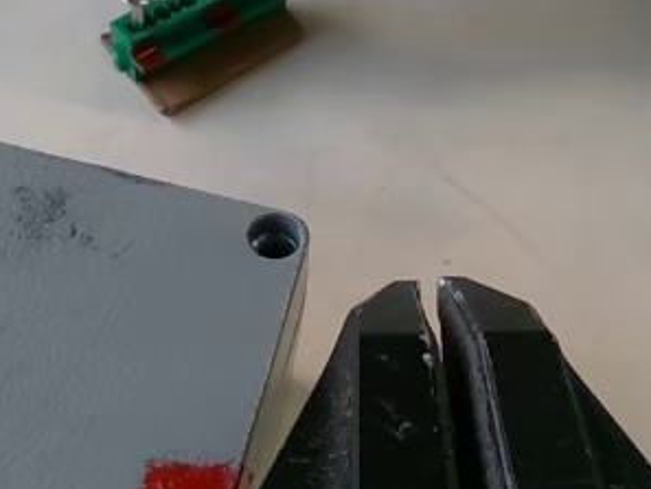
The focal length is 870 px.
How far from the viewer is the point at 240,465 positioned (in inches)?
4.10

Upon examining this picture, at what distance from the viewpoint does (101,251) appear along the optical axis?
0.119 meters

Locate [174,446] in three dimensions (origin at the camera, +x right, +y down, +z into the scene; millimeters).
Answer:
(-18, 24, 104)

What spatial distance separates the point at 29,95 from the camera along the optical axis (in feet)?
0.667

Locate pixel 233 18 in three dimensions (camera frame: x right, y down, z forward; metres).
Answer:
(-0.022, -0.054, 0.208)

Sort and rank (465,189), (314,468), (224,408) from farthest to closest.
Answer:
1. (465,189)
2. (224,408)
3. (314,468)

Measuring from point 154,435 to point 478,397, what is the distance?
0.152 feet

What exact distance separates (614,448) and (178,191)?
0.076 m

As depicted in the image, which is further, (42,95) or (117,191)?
(42,95)

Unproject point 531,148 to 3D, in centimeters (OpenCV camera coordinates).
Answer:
(5.0, -2.3, 20.8)

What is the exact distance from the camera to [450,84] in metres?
0.217

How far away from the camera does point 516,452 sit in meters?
0.066

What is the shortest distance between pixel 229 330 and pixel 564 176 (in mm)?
117

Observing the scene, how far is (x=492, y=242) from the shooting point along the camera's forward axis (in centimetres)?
19.3

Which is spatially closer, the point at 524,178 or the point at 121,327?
the point at 121,327

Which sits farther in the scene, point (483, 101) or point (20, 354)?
point (483, 101)

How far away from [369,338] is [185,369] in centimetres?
3.6

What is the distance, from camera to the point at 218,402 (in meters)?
0.107

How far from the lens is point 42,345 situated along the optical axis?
0.110 metres

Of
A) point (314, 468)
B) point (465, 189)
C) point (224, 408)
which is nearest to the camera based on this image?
point (314, 468)

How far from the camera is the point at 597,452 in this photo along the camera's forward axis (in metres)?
0.069

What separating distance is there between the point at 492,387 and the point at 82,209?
7.1cm

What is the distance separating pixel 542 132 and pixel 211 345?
0.415 feet
